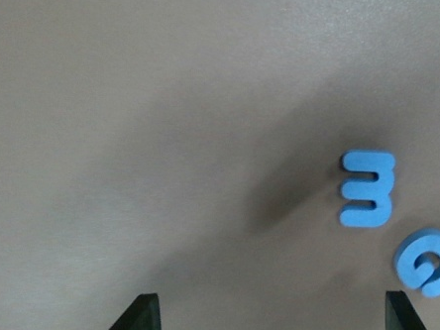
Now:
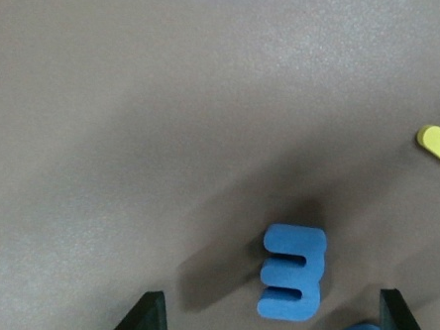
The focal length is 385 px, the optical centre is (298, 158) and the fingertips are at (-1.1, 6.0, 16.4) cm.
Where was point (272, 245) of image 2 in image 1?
[349, 165]
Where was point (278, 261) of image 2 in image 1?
[356, 178]
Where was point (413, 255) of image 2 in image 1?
out of view
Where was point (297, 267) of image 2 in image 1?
[372, 181]
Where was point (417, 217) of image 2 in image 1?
out of view
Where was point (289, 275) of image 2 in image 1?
[365, 189]
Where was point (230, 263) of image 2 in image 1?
[312, 184]
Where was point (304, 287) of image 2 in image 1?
[378, 199]
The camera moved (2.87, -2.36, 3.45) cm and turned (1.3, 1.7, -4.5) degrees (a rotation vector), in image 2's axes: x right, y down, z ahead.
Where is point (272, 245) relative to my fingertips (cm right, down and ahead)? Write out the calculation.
Match in image 1: (349, 165)
Lens distortion: small
Corrected for the turn = (349, 165) rotated by (-1.3, -1.7, 4.5) degrees = (336, 177)
Parallax in y = 177 - 245 = -68 px
Pixels from centre = 177 - 158 = 19 px
Depth = (focal length * move down - pixels from centre * move ahead) / parallax = (385 * (-2.36) - 19 * 3.45) / (-68) = (-908.6 - 65.55) / (-68) = -974.15 / (-68) = 14.3 cm
Right of the camera = (x - centre x) * depth / focal length = (272 - 298) * 14.3 / 385 = -1.0 cm
Down from the camera = (y - centre y) * depth / focal length = (245 - 158) * 14.3 / 385 = 3.2 cm
From the fingertips = (right, down, depth) - fingertips = (-1.0, 3.2, 14.3) - (-1.1, 6.0, 16.4) = (0.1, -2.8, -2.1) cm
Is that point where the fingertips would close? no
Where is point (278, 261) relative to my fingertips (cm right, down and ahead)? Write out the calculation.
Match in image 1: (356, 178)
Lens distortion: small
Corrected for the turn = (356, 178) rotated by (-1.3, -1.7, 4.5) degrees = (342, 191)
Parallax in y = 191 - 261 = -70 px
Pixels from centre = 191 - 158 = 33 px
Depth = (focal length * move down - pixels from centre * move ahead) / parallax = (385 * (-2.36) - 33 * 3.45) / (-70) = (-908.6 - 113.85) / (-70) = -1022.45 / (-70) = 14.6 cm
Right of the camera = (x - centre x) * depth / focal length = (278 - 298) * 14.6 / 385 = -0.8 cm
Down from the camera = (y - centre y) * depth / focal length = (261 - 158) * 14.6 / 385 = 3.9 cm
From the fingertips = (right, down, depth) - fingertips = (-0.8, 3.9, 14.6) - (-1.1, 6.0, 16.4) = (0.3, -2.1, -1.8) cm
Is that point where the fingertips would close? no
